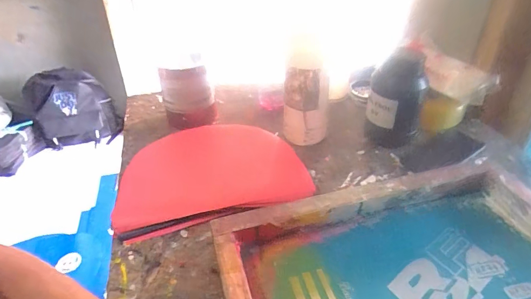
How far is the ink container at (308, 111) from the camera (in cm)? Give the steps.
Endpoints: (306, 69), (303, 146)
Physical size ≈ 14.4 cm
Size in the image = √((306 - 303)² + (146 - 69)²) = 77 px
Focal length ≈ 370 px
Distance from the camera = focal length · physical size / size in the image = 370 · 14.4 / 77 = 69.2 cm
